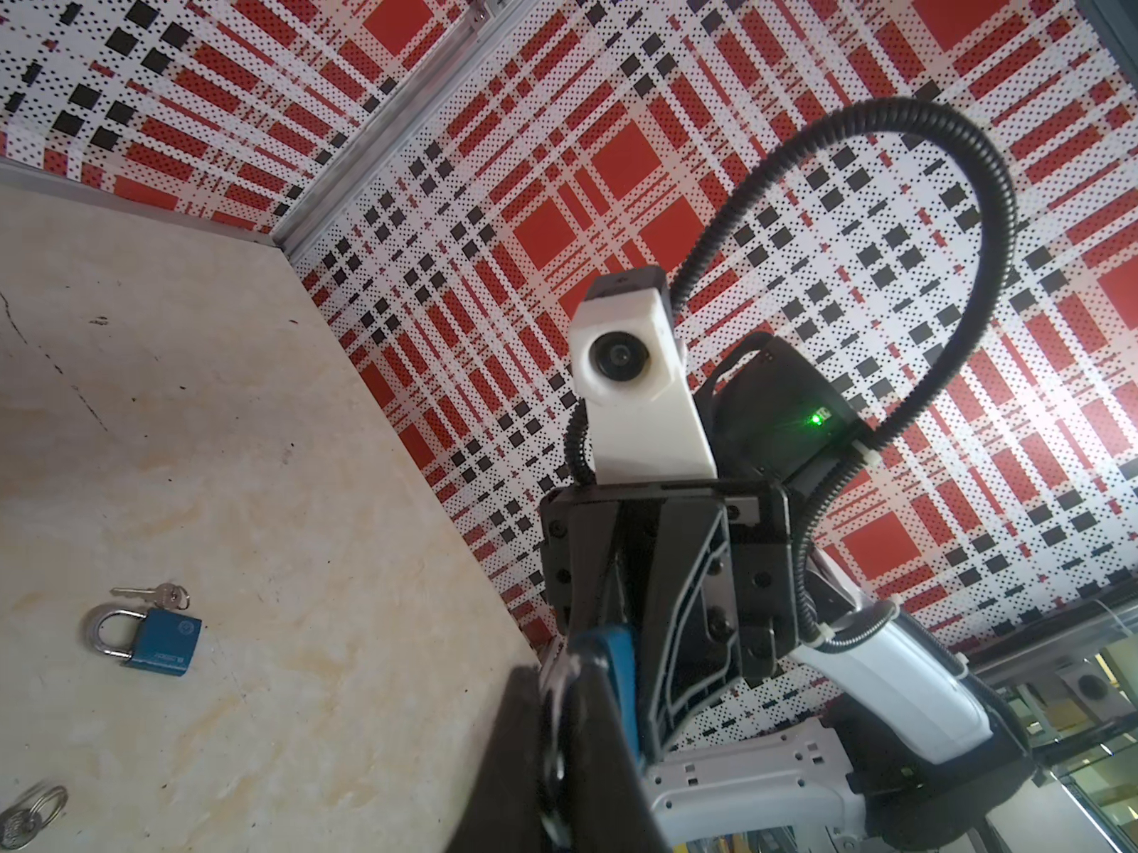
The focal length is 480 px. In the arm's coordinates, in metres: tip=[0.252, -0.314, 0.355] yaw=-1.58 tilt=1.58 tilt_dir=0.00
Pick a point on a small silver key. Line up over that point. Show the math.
Small silver key: at (168, 596)
Going straight down, the gripper lands: below the picture
Error right in the picture ≈ -0.043 m
Error up in the picture ≈ 0.213 m
Picture right, in the arm's axes = (cos(yaw), sin(yaw)) = (cos(-1.58), sin(-1.58)) = (-0.009, -1.000)
Picture up, in the arm's axes = (-sin(yaw), cos(yaw)) = (1.000, -0.009)
Move = error right × picture right + error up × picture up = -0.043 × (-0.009, -1.000) + 0.213 × (1.000, -0.009) = (0.213, 0.041) m
Target = tip + move = (0.252, -0.314) + (0.213, 0.041) = (0.465, -0.273) m
Length of the move = √(0.213² + 0.041²) = 0.217 m
Already lined up (within 0.02 m)? 0.217 ≥ 0.02, so no
